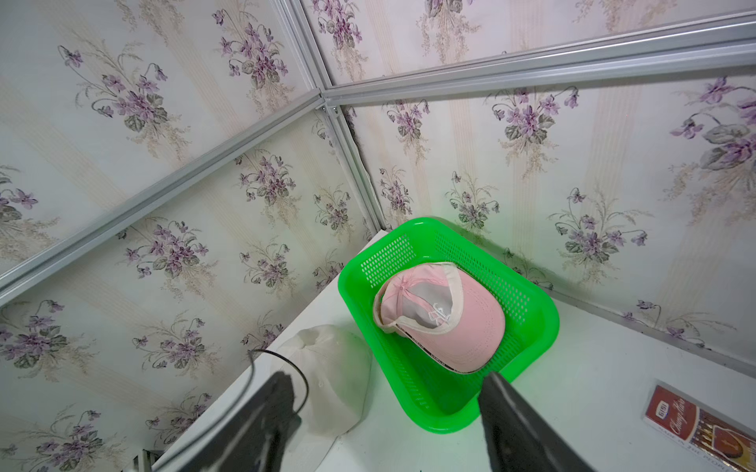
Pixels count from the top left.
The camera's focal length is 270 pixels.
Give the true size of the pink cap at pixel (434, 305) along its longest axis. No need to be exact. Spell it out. twenty-five centimetres
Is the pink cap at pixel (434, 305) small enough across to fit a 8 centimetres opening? no
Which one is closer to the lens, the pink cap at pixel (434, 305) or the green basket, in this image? the green basket
